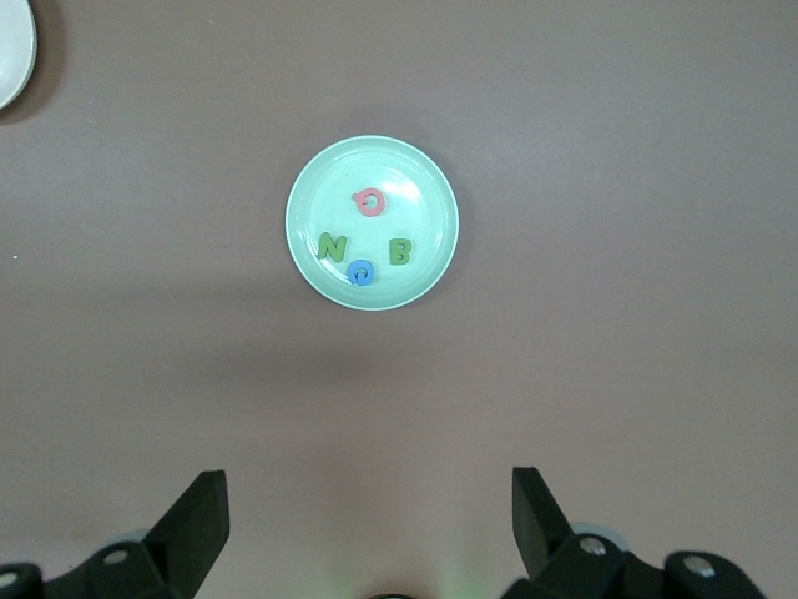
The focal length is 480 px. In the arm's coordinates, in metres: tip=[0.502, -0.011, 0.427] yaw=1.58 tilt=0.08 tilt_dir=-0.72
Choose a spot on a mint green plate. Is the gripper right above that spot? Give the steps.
Mint green plate: at (372, 221)
Where the gripper would land: (406, 291)
Error right in the image ≈ -0.040 m
Error up in the image ≈ 0.082 m
Image right, in the arm's axes = (cos(yaw), sin(yaw)) = (cos(1.58), sin(1.58)) = (-0.009, 1.000)
Image up, in the arm's axes = (-sin(yaw), cos(yaw)) = (-1.000, -0.009)
Move = error right × image right + error up × image up = -0.040 × (-0.009, 1.000) + 0.082 × (-1.000, -0.009) = (-0.082, -0.041) m
Goal = tip + move = (0.502, -0.011) + (-0.082, -0.041) = (0.420, -0.052) m
Length of the move = √((-0.082)² + (-0.041)²) = 0.092 m
Lined up (within 0.02 m)? 0.092 ≥ 0.02, so no
